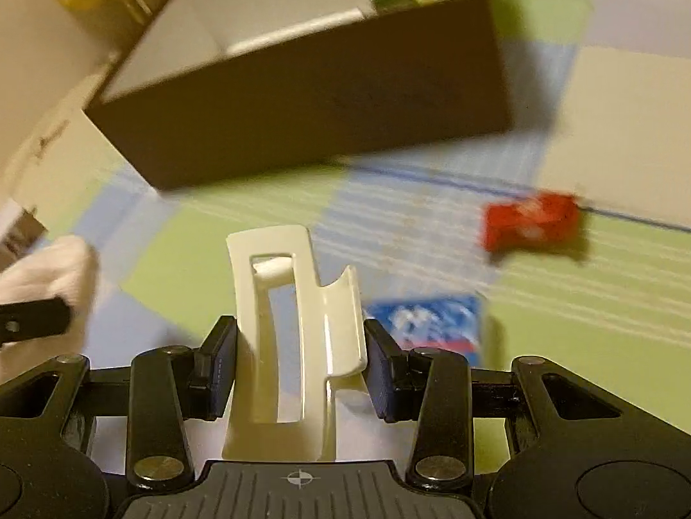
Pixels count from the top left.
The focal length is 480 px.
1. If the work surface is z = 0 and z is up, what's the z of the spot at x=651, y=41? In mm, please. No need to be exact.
Its height is 0 mm.
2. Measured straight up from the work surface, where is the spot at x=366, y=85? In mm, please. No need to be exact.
It's 68 mm up.
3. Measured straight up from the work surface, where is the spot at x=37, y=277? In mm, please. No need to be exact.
Its height is 137 mm.
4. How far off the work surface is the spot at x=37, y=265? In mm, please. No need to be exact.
It's 139 mm up.
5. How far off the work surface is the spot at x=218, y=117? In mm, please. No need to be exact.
It's 72 mm up.
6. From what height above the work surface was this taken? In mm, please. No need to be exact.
The camera is at 255 mm.
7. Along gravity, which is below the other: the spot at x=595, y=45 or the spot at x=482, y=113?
The spot at x=595, y=45 is lower.
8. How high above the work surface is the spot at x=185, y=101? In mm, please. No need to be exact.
Its height is 95 mm.
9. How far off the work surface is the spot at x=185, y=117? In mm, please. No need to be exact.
It's 80 mm up.
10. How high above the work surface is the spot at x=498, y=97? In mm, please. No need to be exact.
It's 35 mm up.
